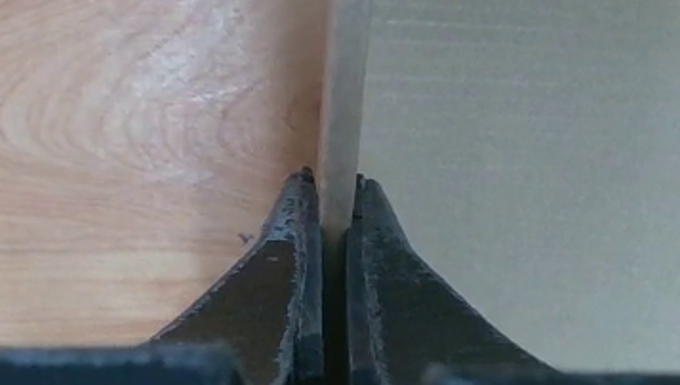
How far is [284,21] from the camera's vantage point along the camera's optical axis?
0.611 feet

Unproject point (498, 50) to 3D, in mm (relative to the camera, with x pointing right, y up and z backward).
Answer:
(35, 32, -182)

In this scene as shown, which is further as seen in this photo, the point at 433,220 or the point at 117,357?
the point at 433,220

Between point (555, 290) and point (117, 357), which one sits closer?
point (117, 357)

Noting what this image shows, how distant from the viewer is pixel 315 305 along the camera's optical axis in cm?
9.4

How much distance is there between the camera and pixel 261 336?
0.082 meters

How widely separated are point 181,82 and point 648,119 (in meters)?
0.107

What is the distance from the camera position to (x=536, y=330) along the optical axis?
199 millimetres

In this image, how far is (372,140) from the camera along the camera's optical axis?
187 mm

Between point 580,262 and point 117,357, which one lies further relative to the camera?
point 580,262

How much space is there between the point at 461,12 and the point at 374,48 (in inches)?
0.83

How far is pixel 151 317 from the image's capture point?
208 mm

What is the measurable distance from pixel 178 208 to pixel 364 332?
12.3 centimetres

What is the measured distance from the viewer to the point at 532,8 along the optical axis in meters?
0.180

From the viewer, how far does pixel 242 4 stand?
0.185 meters

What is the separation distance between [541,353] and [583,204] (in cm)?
3.7

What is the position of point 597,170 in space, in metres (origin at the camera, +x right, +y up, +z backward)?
(0.059, 0.005, -0.189)

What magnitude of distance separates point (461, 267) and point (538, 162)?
0.030 metres

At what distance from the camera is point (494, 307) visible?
19.7 cm

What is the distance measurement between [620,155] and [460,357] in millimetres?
126

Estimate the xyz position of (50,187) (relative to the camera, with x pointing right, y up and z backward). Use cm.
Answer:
(-6.9, 0.1, -19.7)
